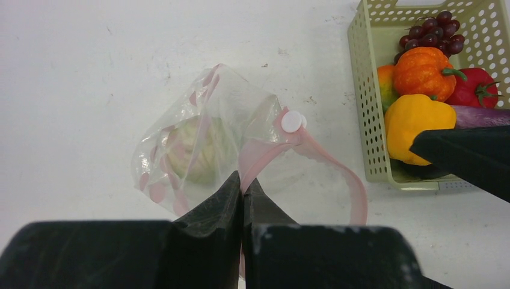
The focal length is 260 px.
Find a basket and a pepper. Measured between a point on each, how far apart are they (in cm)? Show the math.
Basket: at (379, 23), depth ≈ 44.2 cm
Pepper: at (417, 114), depth ≈ 30.8 cm
Difference in the image plane ≈ 17.4 cm
Depth difference = 44.2 − 30.8 = 13.4 cm
Total distance = √(difference in the image plane² + depth difference²) = √(17.4² + 13.4²) = 22.0 cm
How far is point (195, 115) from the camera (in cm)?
40.5
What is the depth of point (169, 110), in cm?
41.8
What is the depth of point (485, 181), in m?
0.148
